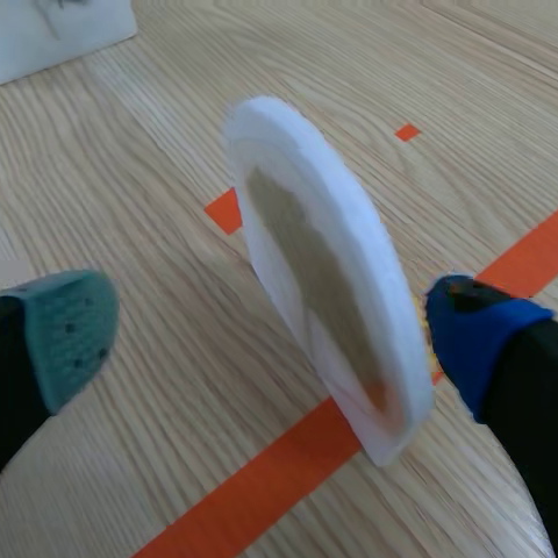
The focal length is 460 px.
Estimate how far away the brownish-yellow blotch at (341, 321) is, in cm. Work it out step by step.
Physical span ≈ 5.8 cm
Edges: (266, 176), (385, 406)
Span in the image = √((385 − 266)² + (406 − 176)²) = 259 px
Depth = focal length × physical span ÷ span in the image = 460 × 5.8 ÷ 259 = 10.3 cm
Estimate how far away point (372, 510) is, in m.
0.138
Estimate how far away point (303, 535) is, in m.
0.136
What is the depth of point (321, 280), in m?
0.102
